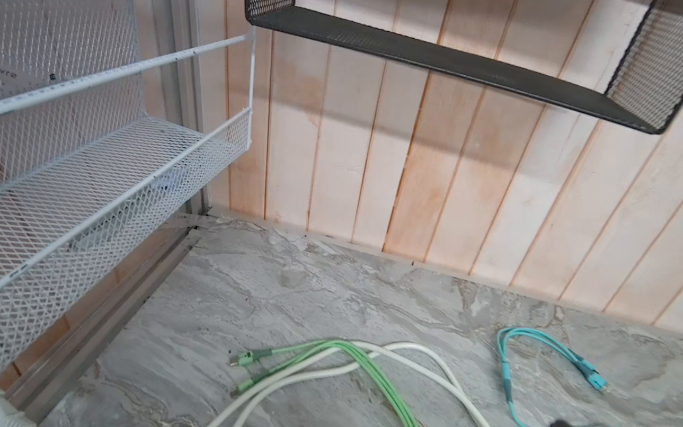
<question>Compute the depth of the point at x=565, y=18 in camera coordinates. Answer in a sentence.</question>
<answer>In camera coordinates, the point at x=565, y=18 has a depth of 14.6 in.</answer>
<question>Quick one: depth of the point at x=344, y=271? Answer in a sentence.</question>
<answer>In camera coordinates, the point at x=344, y=271 has a depth of 18.5 in.</answer>
<question>the depth at the point at x=617, y=415? Answer in a sentence.</question>
<answer>As far as I can tell, the point at x=617, y=415 is 13.7 in from the camera.</answer>
<question>camera to the point at x=524, y=56 distance pls
Answer in a sentence.</question>
<answer>In this image, the depth of the point at x=524, y=56 is roughly 15.5 in.</answer>
<question>Distance from the point at x=500, y=426 to the point at x=671, y=416? Answer in a sentence.</question>
<answer>The straight-line distance between the point at x=671, y=416 and the point at x=500, y=426 is 8.6 in.</answer>
<question>please estimate depth for the point at x=204, y=417
Answer in a sentence.</question>
<answer>In this image, the depth of the point at x=204, y=417 is roughly 11.8 in.</answer>
